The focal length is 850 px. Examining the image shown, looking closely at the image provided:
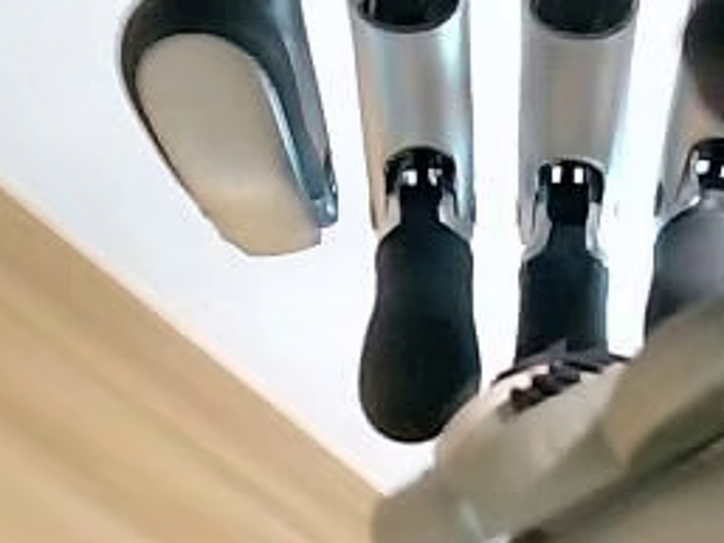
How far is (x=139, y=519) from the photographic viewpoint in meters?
0.13

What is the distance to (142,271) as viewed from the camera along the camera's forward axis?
0.17 meters

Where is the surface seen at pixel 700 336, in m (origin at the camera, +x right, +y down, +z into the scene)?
(0.027, 0.005, 0.063)

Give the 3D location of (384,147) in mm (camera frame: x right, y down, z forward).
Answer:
(4, -19, 136)

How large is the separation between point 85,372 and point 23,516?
22 millimetres

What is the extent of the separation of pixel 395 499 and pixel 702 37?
0.160 ft

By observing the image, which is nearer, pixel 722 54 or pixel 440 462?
pixel 722 54

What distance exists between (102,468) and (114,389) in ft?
0.04

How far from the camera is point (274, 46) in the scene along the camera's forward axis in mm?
93

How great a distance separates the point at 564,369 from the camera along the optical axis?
0.08 m

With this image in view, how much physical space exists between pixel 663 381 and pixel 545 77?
7.1cm

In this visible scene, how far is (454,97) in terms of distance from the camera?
0.13 meters

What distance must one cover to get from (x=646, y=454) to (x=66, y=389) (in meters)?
0.09

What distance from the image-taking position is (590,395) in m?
0.07

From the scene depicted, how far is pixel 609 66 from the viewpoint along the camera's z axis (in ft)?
0.39

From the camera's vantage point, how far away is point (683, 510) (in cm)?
6.3

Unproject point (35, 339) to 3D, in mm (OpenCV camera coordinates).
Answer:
(-46, 10, 126)

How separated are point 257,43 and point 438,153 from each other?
0.05 meters

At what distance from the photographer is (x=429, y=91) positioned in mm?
130
